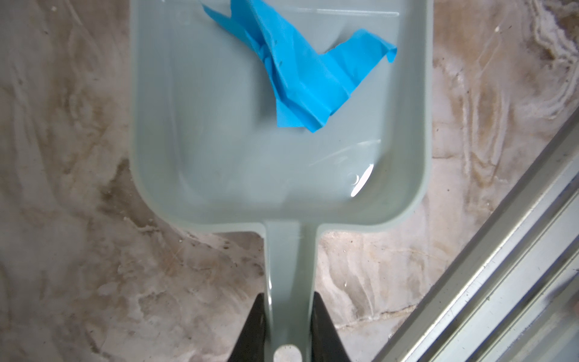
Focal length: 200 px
how far is the dustpan at <219, 162> off the gripper centerline, left or right? In cm, please. Return JSON. Use signs: + is right. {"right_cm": -3.2}
Quick check: fingertips to the dustpan at <219, 162>, along the approach axis, how far? In cm, please. Return JSON. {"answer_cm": 3.5}
If I want the jaws centered on the dustpan at <219, 162> vertically in the wrist view, how far up or down do I go? In cm, please. Return JSON. Positive means down. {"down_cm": -5.4}
